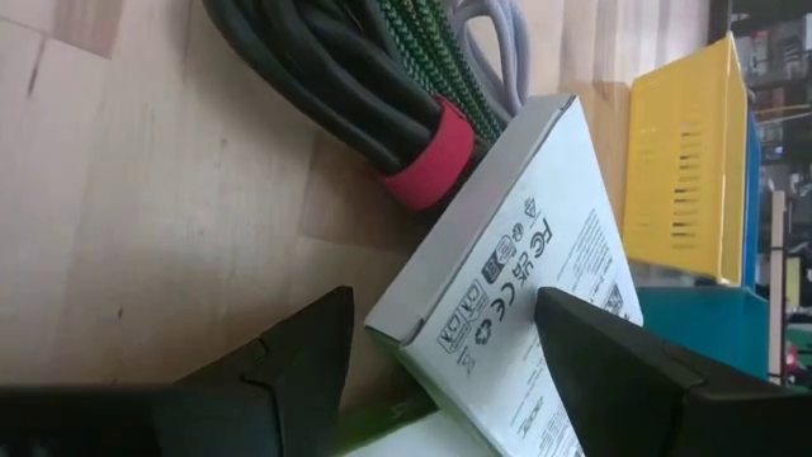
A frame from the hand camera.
Question: Quick one: depth of the white box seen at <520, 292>? A rough figure will do.
Answer: Its depth is about 10 centimetres.

Question: sideways + vertical offset from gripper axis to the red strap
A rough figure will do.
Answer: Approximately 1 centimetre left and 4 centimetres up.

Question: Do we move right or left to line up with the white box?
Answer: That's right.

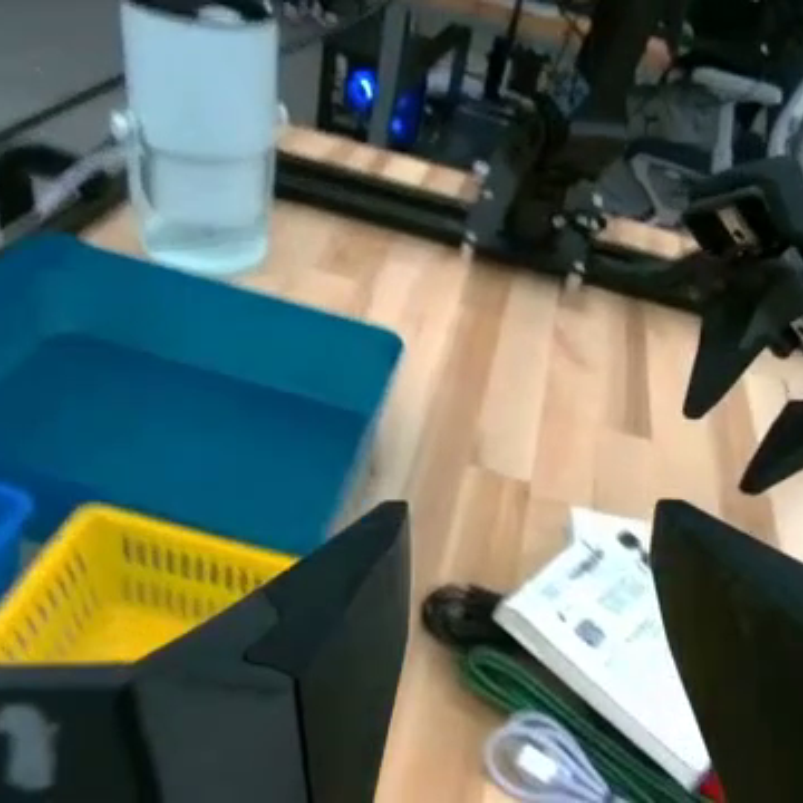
Question: Quick one: depth of the yellow basket seen at <137, 592>? A rough figure will do.
Answer: Its depth is about 35 centimetres.

Question: sideways + vertical offset from gripper axis to the yellow basket seen at <137, 592>
A rough figure will do.
Answer: Approximately 17 centimetres left and 15 centimetres down.

